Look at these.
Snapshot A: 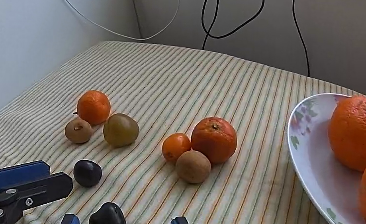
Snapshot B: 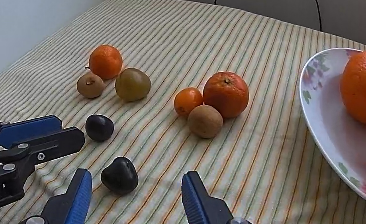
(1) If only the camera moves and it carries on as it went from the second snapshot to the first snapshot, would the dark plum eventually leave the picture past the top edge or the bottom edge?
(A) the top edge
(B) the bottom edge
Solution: B
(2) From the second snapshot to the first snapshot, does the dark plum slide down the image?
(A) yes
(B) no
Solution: A
